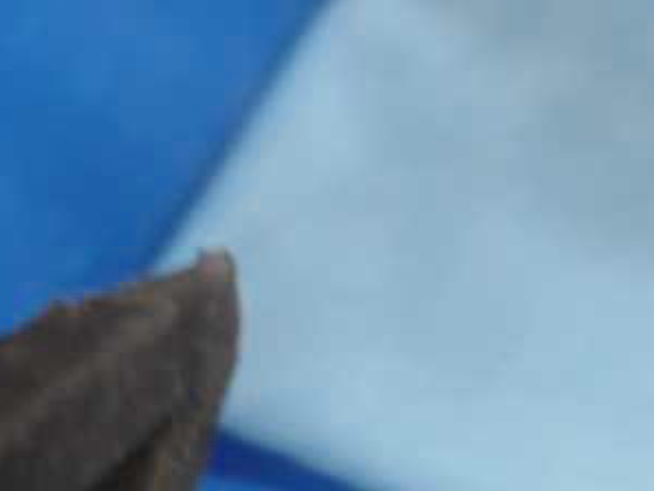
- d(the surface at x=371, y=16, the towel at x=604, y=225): 8 cm
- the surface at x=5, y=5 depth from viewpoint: 34 cm
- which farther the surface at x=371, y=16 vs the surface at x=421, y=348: the surface at x=371, y=16
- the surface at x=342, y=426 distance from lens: 28 cm
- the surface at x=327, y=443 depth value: 28 cm
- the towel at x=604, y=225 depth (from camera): 30 cm
